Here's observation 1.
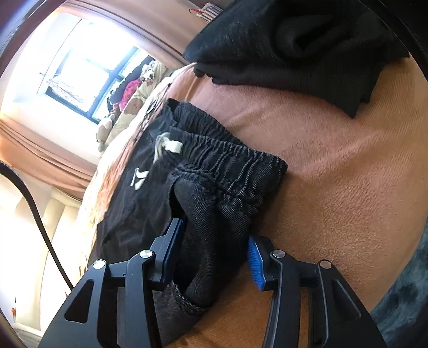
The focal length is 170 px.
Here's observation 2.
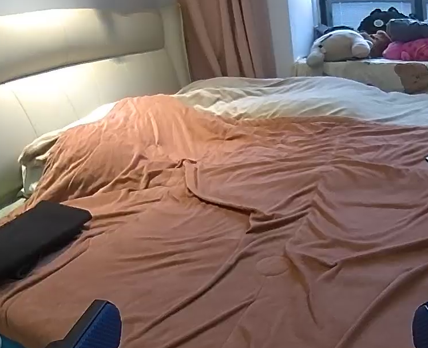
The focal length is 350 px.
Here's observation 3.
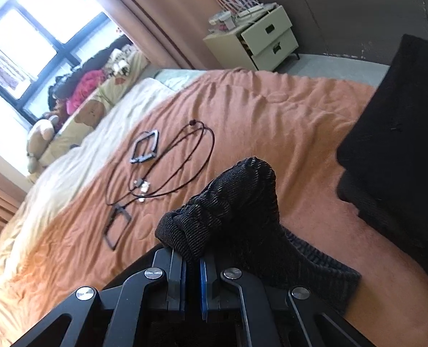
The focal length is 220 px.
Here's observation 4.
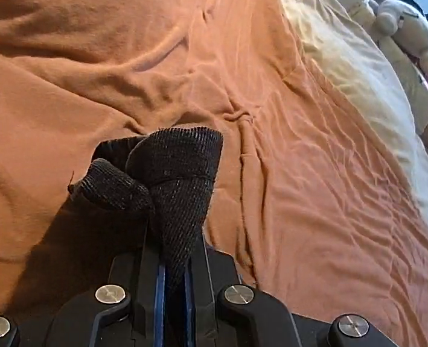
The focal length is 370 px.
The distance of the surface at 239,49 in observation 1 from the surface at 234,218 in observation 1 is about 177 millimeters.
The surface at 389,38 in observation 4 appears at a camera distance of 1289 millimeters.
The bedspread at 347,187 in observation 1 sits 100 millimeters from the camera.
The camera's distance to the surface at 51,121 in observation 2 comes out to 999 millimeters.
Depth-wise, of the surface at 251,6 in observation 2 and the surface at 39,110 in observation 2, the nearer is the surface at 39,110 in observation 2.
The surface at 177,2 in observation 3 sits 1006 millimeters from the camera.
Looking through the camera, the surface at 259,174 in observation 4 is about 461 millimeters away.
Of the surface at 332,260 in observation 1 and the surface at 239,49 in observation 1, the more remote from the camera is the surface at 239,49 in observation 1.
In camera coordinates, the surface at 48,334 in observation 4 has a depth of 66 millimeters.
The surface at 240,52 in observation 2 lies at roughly 1760 millimeters from the camera.
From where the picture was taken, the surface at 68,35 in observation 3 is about 1500 millimeters away.
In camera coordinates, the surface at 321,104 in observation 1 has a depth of 142 millimeters.
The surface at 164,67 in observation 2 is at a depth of 1501 millimeters.
